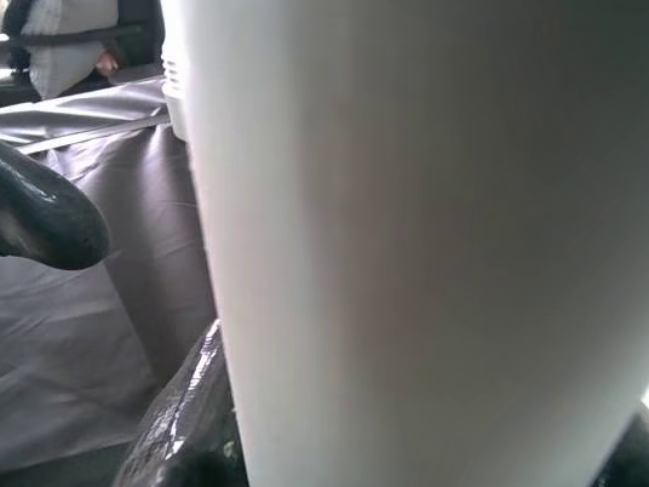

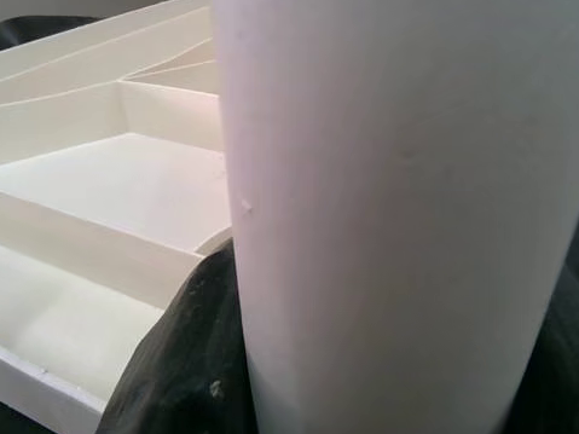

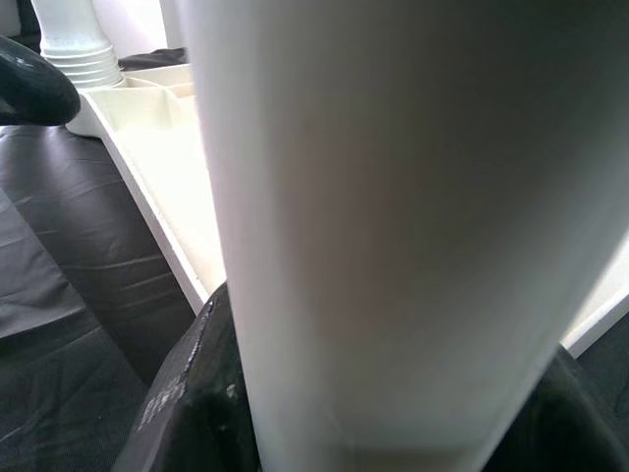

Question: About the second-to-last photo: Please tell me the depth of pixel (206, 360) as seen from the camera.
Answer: 59 millimetres

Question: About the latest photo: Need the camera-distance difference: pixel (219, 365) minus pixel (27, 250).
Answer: -156 millimetres

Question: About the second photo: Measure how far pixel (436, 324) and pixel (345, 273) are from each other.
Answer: 11 millimetres

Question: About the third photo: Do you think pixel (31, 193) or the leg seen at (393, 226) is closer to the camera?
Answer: the leg seen at (393, 226)

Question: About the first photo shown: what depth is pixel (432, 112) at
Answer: 44 millimetres

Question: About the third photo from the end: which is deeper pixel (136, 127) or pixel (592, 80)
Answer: pixel (136, 127)

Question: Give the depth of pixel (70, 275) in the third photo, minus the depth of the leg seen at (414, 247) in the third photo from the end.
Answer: 154 millimetres

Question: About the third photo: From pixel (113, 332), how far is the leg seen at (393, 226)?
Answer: 167 millimetres

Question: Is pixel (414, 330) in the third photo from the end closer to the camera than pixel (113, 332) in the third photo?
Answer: yes

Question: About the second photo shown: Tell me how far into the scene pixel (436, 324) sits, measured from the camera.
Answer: 51 millimetres

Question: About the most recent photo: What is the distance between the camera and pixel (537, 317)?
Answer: 59 millimetres

